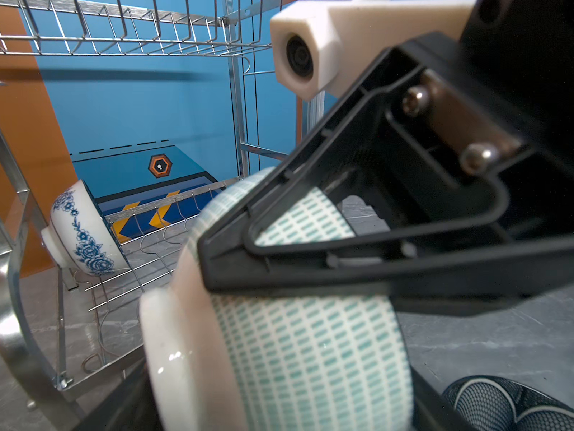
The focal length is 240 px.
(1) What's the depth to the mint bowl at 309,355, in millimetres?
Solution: 56
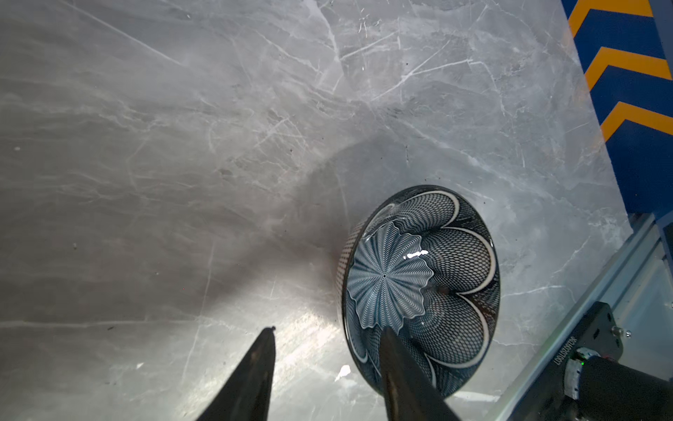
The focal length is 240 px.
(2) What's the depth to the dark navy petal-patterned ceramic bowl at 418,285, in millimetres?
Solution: 185
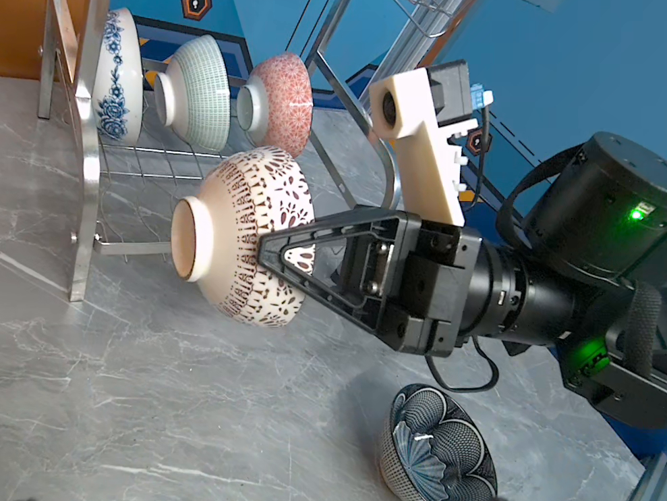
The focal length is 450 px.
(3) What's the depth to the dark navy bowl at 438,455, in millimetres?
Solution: 456
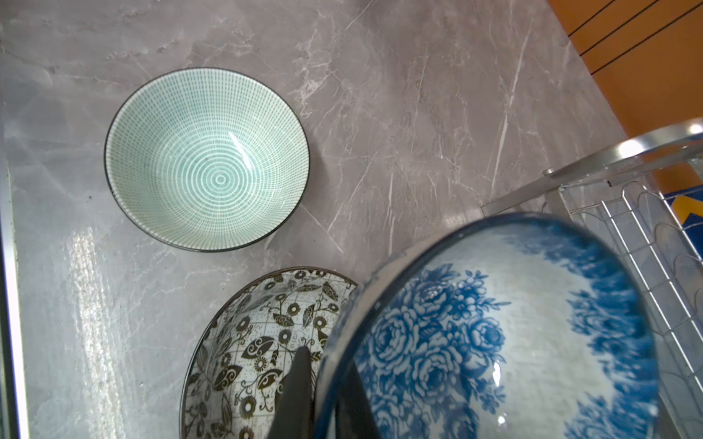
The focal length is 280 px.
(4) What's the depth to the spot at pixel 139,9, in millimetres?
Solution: 223
